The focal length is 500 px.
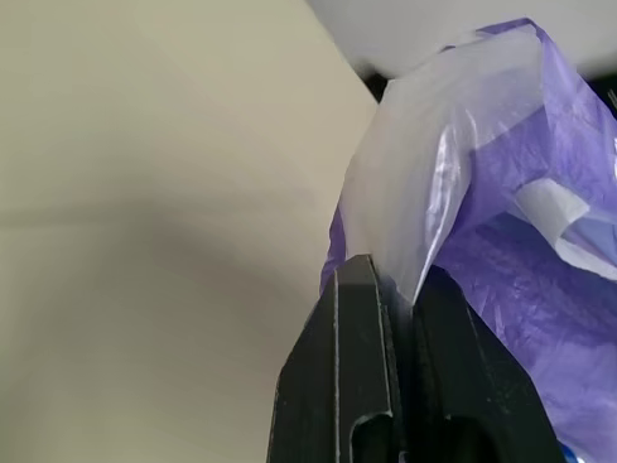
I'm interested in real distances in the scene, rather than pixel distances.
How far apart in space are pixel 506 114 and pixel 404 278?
32 millimetres

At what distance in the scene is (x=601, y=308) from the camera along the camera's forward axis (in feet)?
0.399

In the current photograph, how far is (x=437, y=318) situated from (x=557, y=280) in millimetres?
67

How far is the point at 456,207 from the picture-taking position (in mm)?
76

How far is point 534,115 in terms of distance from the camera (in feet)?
0.266

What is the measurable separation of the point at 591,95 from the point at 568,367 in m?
0.065

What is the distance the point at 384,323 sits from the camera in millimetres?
68

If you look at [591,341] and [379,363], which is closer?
[379,363]

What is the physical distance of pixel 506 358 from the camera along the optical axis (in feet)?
0.210

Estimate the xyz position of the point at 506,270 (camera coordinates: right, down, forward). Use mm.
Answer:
(46, 9, 116)

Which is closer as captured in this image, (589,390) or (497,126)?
(497,126)

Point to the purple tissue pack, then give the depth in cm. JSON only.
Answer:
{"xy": [548, 322], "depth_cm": 12.0}

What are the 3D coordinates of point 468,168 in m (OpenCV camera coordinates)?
(0.025, -0.010, 0.077)

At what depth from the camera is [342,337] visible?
0.065 meters

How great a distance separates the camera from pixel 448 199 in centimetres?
7.5

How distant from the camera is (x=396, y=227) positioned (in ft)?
0.256

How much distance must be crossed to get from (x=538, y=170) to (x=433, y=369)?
0.048 meters

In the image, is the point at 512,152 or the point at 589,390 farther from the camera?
the point at 589,390
